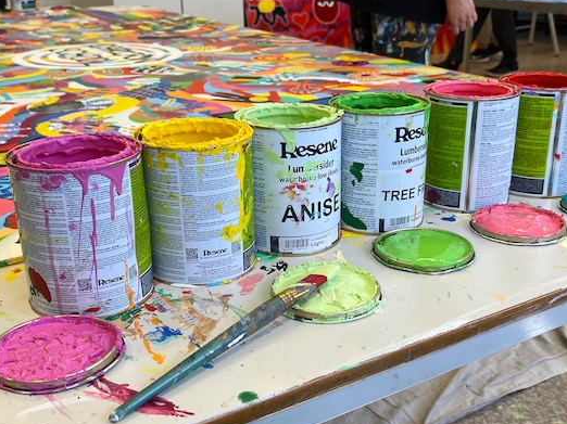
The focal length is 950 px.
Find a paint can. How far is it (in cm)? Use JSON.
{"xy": [82, 222], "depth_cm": 70.3}
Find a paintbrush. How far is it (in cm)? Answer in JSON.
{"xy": [224, 341], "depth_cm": 68.4}
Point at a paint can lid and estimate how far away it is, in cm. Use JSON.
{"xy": [53, 354], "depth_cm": 68.0}
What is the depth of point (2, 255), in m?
0.843
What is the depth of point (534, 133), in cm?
94.3
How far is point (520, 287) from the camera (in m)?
0.781
